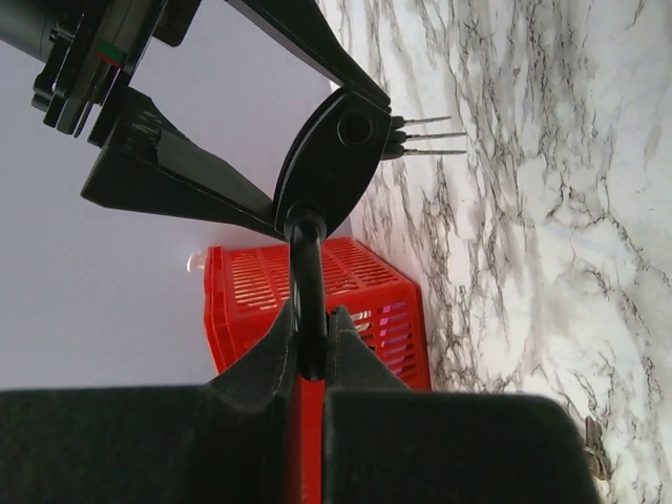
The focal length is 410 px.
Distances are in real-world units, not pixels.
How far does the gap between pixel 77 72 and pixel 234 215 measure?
65mm

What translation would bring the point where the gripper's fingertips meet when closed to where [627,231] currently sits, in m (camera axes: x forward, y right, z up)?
(0.061, 0.155, 0.032)

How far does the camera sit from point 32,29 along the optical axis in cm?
12.9

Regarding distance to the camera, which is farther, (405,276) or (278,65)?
(278,65)

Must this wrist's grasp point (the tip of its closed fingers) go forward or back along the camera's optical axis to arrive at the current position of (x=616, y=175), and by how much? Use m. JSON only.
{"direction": "forward", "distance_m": 0.059}

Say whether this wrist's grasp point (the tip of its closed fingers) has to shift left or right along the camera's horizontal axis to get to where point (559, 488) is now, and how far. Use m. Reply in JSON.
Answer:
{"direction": "right", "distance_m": 0.022}

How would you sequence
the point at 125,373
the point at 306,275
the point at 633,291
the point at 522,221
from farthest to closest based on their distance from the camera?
the point at 125,373 > the point at 522,221 > the point at 633,291 > the point at 306,275

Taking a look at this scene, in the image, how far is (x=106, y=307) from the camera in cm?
64.7

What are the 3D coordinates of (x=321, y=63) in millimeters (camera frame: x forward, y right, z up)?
(140, -6, 66)

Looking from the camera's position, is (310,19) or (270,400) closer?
(270,400)

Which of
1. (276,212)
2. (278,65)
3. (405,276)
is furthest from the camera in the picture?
(278,65)

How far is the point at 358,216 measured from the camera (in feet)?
2.183

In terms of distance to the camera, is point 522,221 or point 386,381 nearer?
point 386,381

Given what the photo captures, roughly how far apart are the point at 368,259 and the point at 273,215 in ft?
1.387

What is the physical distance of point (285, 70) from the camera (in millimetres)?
624

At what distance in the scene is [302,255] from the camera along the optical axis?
11.9 centimetres

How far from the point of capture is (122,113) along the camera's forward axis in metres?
0.160

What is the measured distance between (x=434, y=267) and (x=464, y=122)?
16.8cm

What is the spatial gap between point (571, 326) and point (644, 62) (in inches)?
6.15

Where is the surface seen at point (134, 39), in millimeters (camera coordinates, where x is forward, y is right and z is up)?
(120, -60, 64)

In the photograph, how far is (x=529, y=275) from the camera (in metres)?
0.294

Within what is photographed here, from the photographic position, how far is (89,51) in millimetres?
118

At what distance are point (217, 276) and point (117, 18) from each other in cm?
43.2

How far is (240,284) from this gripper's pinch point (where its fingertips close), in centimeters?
38.1

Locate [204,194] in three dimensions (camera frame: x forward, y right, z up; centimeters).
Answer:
(14.8, -4.8, 2.2)

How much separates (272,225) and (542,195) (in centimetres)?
18.8

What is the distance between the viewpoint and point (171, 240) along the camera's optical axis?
649 mm
